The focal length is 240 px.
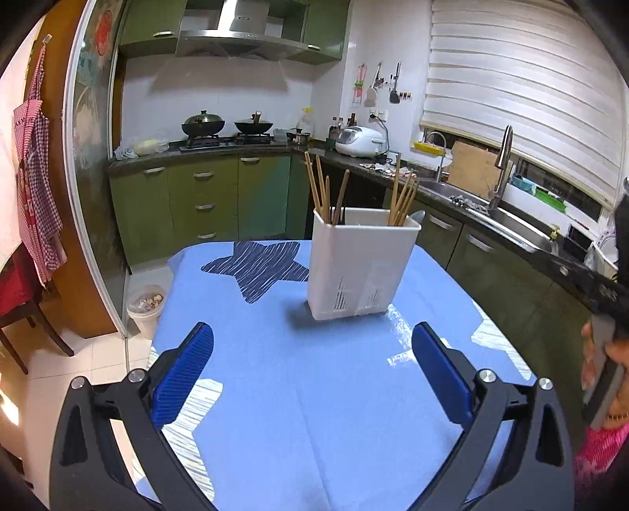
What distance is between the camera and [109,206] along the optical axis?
1.069 metres

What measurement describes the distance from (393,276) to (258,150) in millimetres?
1460

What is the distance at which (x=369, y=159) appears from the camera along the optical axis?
4.819 feet

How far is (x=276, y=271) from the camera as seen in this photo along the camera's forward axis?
0.459 meters

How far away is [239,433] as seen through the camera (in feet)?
0.651

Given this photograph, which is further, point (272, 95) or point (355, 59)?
point (272, 95)

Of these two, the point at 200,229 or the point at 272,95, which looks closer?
the point at 200,229

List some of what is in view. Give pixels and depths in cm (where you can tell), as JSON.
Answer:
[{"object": "white utensil holder", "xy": [360, 267], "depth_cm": 31.9}, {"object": "rice cooker", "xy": [360, 142], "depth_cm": 140.5}, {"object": "bin", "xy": [146, 305], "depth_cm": 100.8}, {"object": "blue tablecloth", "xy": [315, 393], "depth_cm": 25.6}, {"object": "chair", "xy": [24, 315]}, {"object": "sink", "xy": [507, 220], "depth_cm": 80.0}]

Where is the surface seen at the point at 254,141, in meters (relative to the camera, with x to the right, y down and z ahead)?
(-0.422, -0.855, 1.597)

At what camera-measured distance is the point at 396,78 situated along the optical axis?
1323mm

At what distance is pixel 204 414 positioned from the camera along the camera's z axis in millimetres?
209

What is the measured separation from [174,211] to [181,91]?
1.019 meters

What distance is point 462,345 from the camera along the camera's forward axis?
329 mm

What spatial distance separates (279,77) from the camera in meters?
1.733

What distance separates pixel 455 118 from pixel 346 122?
0.931 m

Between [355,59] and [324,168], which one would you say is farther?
[355,59]

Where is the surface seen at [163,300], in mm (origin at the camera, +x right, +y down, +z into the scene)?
(-742, 214, 1036)

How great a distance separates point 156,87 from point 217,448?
2157 mm
